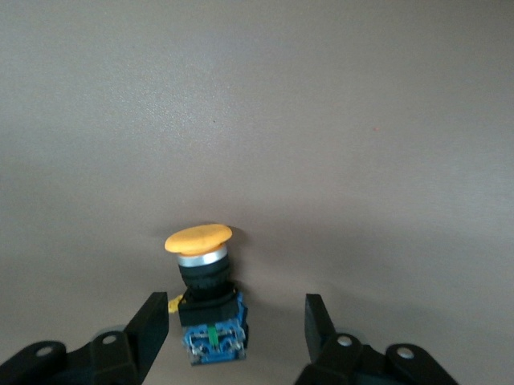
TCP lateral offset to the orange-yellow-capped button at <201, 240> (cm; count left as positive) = 2
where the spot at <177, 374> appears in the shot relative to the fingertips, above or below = below
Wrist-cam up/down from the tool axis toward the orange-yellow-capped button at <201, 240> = up
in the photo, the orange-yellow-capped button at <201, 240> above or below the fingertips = above
